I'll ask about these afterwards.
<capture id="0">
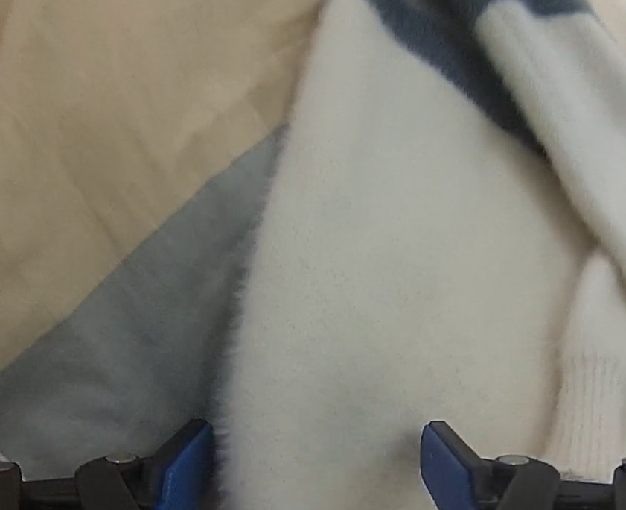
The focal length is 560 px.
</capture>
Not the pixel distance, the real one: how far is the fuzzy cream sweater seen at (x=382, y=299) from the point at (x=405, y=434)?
I'd say 4.1 cm.
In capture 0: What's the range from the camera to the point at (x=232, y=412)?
Around 14.2 cm.
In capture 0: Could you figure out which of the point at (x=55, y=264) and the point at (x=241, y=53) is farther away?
The point at (x=241, y=53) is the more distant one.
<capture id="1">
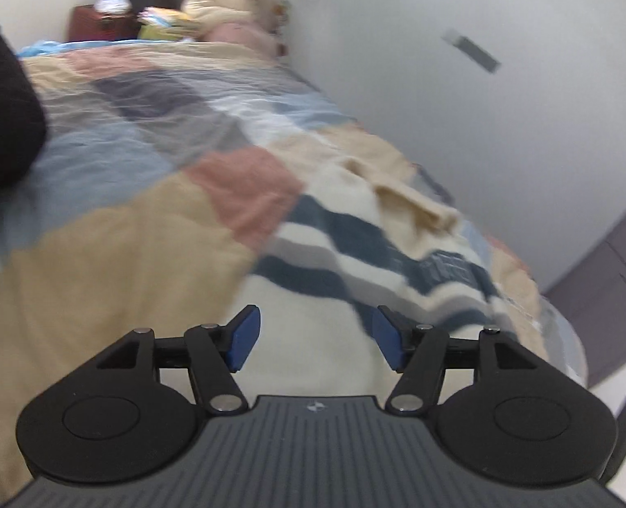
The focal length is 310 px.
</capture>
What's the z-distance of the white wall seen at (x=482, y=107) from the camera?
About 144.9 cm.
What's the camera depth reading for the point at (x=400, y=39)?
I'd estimate 147.9 cm.
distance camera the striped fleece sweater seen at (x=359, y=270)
Approximately 40.6 cm.
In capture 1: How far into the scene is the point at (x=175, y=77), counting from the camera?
I'd estimate 54.4 cm.
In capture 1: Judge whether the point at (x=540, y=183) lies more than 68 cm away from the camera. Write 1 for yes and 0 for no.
1
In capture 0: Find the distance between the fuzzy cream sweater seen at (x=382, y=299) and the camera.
It's 17.0 cm away.
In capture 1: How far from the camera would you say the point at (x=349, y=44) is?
Around 163.0 cm.
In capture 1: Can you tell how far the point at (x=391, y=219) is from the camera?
It's roughly 55.3 cm from the lens.
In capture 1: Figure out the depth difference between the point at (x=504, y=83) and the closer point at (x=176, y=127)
Roughly 87.9 cm farther from the camera.
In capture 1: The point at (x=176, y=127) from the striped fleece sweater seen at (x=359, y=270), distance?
Just about 36.7 cm.
